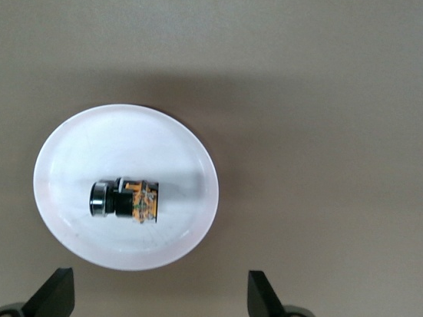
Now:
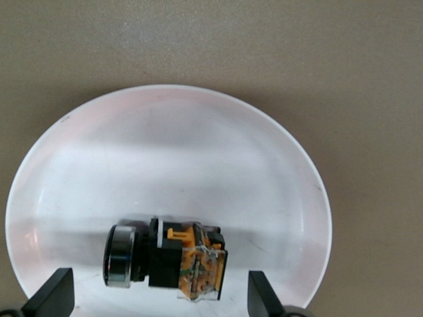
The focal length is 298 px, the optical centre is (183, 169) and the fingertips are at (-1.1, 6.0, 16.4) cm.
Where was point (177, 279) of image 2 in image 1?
[131, 210]
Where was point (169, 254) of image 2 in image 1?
[125, 197]
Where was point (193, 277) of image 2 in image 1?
[140, 209]
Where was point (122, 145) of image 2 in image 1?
[97, 137]
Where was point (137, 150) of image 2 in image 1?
[106, 139]
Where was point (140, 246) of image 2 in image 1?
[110, 193]
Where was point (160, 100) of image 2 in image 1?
[118, 112]
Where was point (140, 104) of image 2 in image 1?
[107, 114]
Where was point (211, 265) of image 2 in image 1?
[149, 202]
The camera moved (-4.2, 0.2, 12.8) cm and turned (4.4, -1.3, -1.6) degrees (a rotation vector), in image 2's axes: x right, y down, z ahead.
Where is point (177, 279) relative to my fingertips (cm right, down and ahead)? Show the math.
Same point in image 1: (131, 210)
Lens distortion: small
With the camera's turn undone = (131, 210) rotated by (-4.4, 1.3, 1.6) degrees = (136, 232)
Parallax in y = 232 - 279 = -47 px
Pixels from centre = 232 - 169 = 63 px
Depth = (focal length * move down - pixels from centre * move ahead) / parallax = (298 * 0.2 - 63 * 12.8) / (-47) = (59.6 - 806.4) / (-47) = -746.8 / (-47) = 15.9 cm
Right of the camera = (x - centre x) * depth / focal length = (177 - 183) * 15.9 / 298 = -0.3 cm
Down from the camera = (y - centre y) * depth / focal length = (279 - 169) * 15.9 / 298 = 5.9 cm
From the fingertips = (right, down, depth) - fingertips = (-0.3, 5.9, 15.9) - (-1.1, 6.0, 16.4) = (0.8, -0.1, -0.5) cm
Would the fingertips close on that exact spot? yes
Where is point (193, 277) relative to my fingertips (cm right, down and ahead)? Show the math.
Same point in image 1: (140, 209)
Lens distortion: small
With the camera's turn undone = (140, 209) rotated by (-4.4, 1.3, 1.6) degrees = (145, 231)
Parallax in x = 145 - 193 = -48 px
Pixels from centre = 145 - 183 = -38 px
Depth = (focal length * move right - pixels from centre * move ahead) / parallax = (298 * (-4.2) - (-38) * 12.8) / (-48) = (-1251.6 - (-486.4)) / (-48) = -765.2 / (-48) = 15.9 cm
Right of the camera = (x - centre x) * depth / focal length = (193 - 183) * 15.9 / 298 = 0.5 cm
Down from the camera = (y - centre y) * depth / focal length = (277 - 169) * 15.9 / 298 = 5.8 cm
From the fingertips = (right, down, depth) - fingertips = (0.5, 5.8, 15.9) - (-1.1, 6.0, 16.4) = (1.6, -0.2, -0.5) cm
Would the fingertips close on that exact spot? yes
